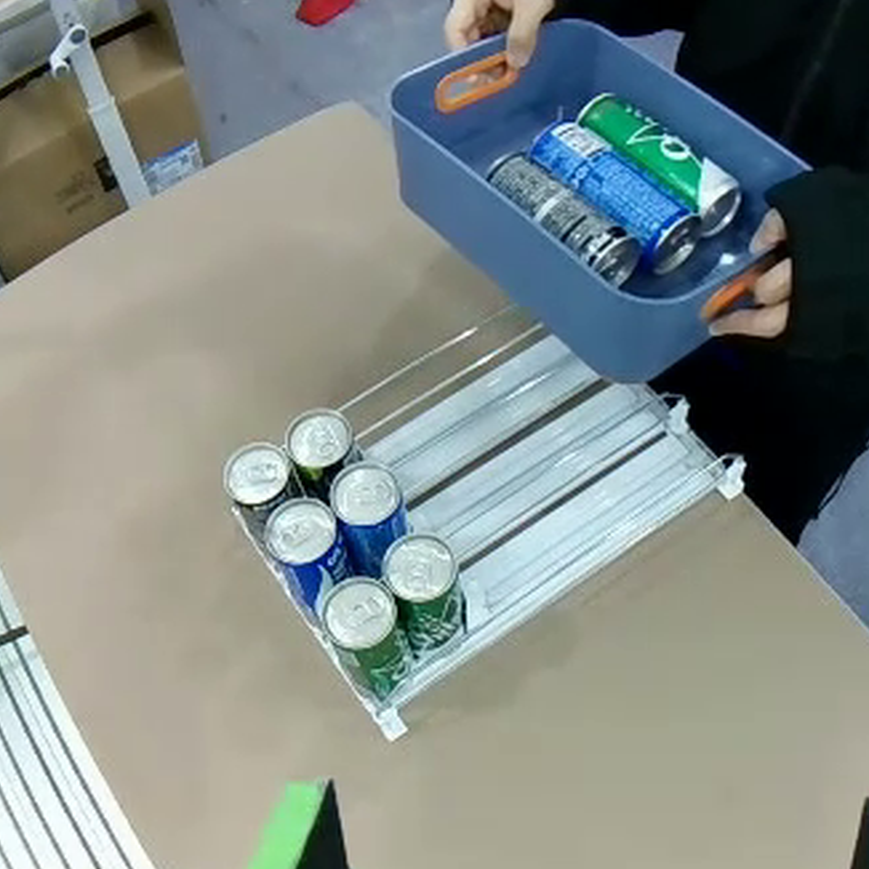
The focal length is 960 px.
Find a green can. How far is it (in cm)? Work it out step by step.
Position in the image: (361, 619)
Opposite edges: (337, 652), (397, 622)
Apparent span = sqrt((397 - 337)^2 + (652 - 622)^2) = 67 px
Real span: about 4.6 cm
Distance from the camera = focal length * real span / apparent span = 960 * 4.6 / 67 = 65.9 cm
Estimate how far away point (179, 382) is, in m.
0.875
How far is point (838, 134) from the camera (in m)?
0.690
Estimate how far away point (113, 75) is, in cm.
180.2
